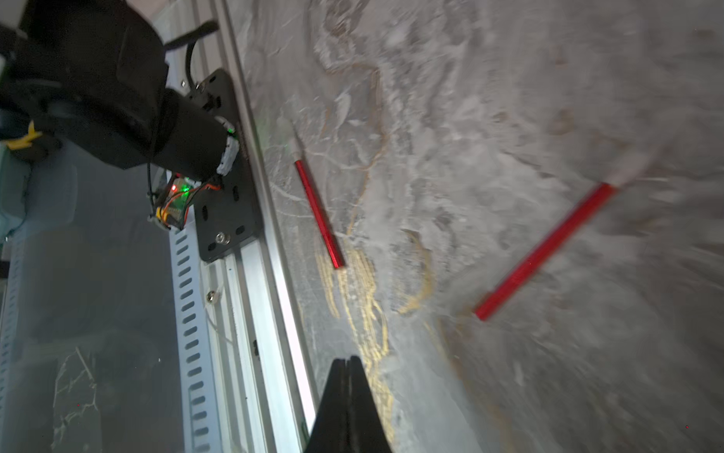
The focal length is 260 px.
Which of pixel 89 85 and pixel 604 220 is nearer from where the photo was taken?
pixel 89 85

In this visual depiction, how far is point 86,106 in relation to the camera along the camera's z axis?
4.92 inches

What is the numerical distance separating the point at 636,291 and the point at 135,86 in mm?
277

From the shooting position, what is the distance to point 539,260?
153 millimetres

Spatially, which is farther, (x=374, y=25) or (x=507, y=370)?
(x=374, y=25)

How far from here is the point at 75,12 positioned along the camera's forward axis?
0.368 feet

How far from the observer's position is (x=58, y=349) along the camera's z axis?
30.3 centimetres

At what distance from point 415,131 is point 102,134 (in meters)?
0.195

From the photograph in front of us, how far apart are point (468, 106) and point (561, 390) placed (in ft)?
0.545

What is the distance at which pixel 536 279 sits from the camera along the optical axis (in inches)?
5.99

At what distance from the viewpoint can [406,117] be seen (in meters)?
0.201

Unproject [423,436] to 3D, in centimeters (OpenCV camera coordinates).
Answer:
(3.6, 11.6, 15.7)

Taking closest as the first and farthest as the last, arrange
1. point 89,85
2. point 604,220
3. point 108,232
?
1. point 89,85
2. point 604,220
3. point 108,232

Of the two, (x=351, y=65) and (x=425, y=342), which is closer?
(x=425, y=342)

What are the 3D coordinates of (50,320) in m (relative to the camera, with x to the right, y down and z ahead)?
(-0.412, 0.116, 0.321)

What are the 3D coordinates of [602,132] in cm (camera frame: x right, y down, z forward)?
(13.7, -5.0, 15.5)

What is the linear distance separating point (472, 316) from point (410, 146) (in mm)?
115

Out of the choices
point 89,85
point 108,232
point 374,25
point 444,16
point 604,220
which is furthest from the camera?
point 108,232

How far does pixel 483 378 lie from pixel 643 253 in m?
0.101

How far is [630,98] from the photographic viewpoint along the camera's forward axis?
0.154 meters

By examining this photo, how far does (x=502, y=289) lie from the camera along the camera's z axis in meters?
0.157

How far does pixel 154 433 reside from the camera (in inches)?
8.91

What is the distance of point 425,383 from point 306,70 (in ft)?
0.859
